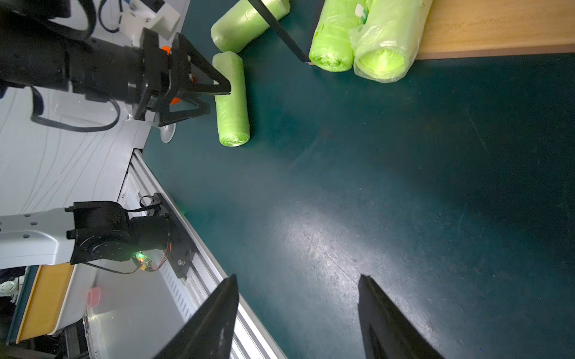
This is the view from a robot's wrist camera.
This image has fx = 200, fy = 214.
How much do the fingers need to go left or right to get in line with the green roll near column 228, row 64, in mm? Positive means left. 107
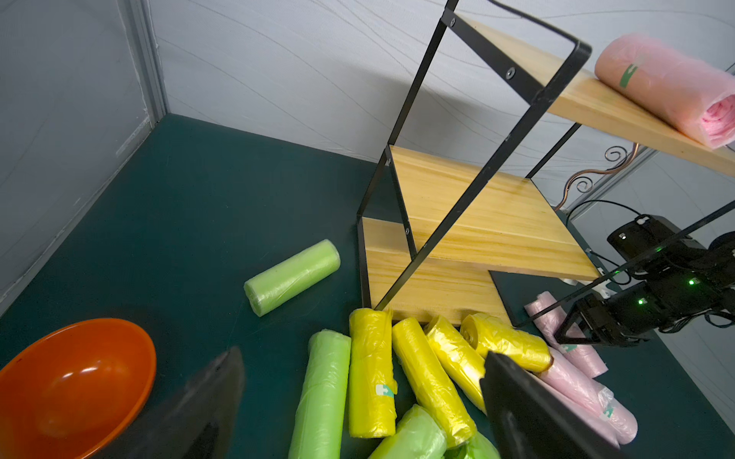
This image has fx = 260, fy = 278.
How much do the fingers need to go left or right to get in line with the outermost yellow roll near column 432, row 386, in mm? Use signs: + is left. -84
